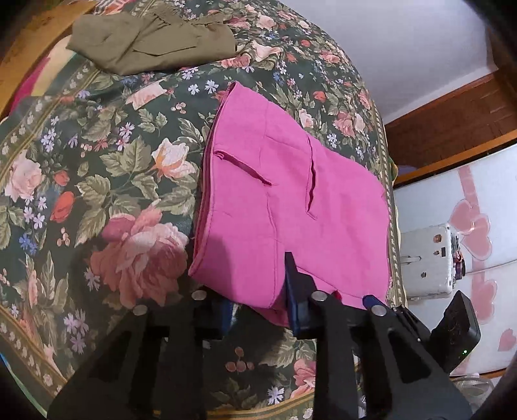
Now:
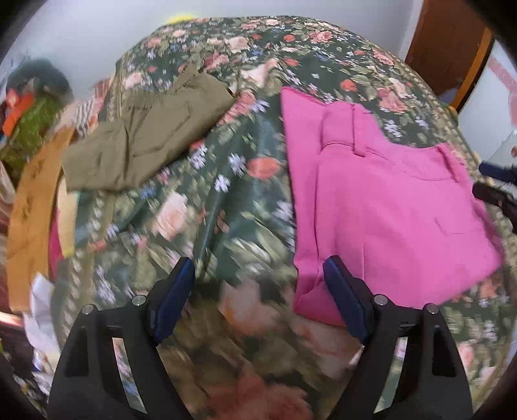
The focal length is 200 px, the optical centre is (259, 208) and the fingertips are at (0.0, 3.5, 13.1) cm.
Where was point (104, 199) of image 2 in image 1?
[90, 69]
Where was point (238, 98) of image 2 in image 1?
[239, 56]
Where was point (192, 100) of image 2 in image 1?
[204, 38]
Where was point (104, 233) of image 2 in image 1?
[76, 92]
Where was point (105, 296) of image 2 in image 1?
[45, 143]
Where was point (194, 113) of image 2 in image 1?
[200, 47]
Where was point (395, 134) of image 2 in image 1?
[331, 144]
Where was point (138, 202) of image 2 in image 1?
[116, 84]
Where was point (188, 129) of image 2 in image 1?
[189, 54]
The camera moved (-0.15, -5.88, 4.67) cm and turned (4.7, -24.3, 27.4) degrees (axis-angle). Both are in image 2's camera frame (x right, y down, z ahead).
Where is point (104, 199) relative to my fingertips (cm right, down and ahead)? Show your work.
In image 1: (90, 69)
Lens distortion: too large to triangulate
Estimated depth ≈ 22.9 cm
Right of the camera ≈ -23.0 cm
Down from the camera ≈ -1.4 cm
From the fingertips = (right, down, depth) - fingertips = (-23.0, -1.4, 22.9) - (0.0, 3.5, 13.1) = (-23.0, -4.9, 9.8) cm
Between the fingers? no
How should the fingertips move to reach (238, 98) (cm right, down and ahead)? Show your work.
In image 1: (239, 56)
Lens distortion: too large to triangulate
Estimated depth ≈ 21.2 cm
Right of the camera ≈ -2.5 cm
Down from the camera ≈ -13.2 cm
From the fingertips = (right, down, depth) - fingertips = (-2.5, -13.2, 21.2) - (0.0, 3.5, 13.1) = (-2.5, -16.7, 8.1) cm
Between the fingers? no
